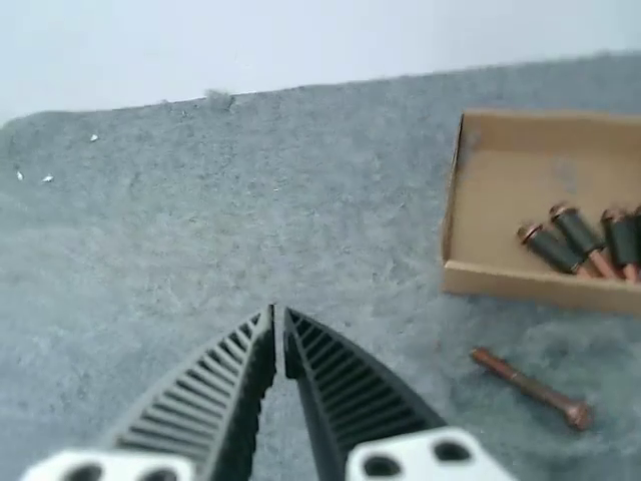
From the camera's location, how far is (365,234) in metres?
0.357

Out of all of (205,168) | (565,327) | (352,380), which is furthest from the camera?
(205,168)

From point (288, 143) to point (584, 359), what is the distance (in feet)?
0.956

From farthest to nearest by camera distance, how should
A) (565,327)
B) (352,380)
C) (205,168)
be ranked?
1. (205,168)
2. (565,327)
3. (352,380)

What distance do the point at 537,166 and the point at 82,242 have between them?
402 mm

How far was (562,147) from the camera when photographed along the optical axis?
1.223 feet

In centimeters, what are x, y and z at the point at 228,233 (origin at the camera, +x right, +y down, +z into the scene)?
(-7.9, -0.8, 38.4)

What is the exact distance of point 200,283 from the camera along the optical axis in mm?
365

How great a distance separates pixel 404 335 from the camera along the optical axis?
1.019 feet

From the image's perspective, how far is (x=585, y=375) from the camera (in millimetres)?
274

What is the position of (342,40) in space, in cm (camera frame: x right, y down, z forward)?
(2.1, -20.7, 46.2)

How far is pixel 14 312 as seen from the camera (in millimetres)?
387

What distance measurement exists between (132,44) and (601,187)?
0.476m

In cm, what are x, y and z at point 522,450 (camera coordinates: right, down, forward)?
(11.7, 12.0, 26.3)

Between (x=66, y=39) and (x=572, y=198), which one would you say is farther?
(x=66, y=39)

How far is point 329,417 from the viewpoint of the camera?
87 mm

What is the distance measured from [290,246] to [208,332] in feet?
0.301

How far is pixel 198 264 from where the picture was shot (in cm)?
37.5

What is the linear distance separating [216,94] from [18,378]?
0.317 meters

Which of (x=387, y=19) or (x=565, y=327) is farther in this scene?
(x=387, y=19)

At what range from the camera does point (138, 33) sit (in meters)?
0.479

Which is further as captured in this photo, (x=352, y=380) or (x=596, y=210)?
(x=596, y=210)

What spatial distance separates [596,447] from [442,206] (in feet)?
0.612
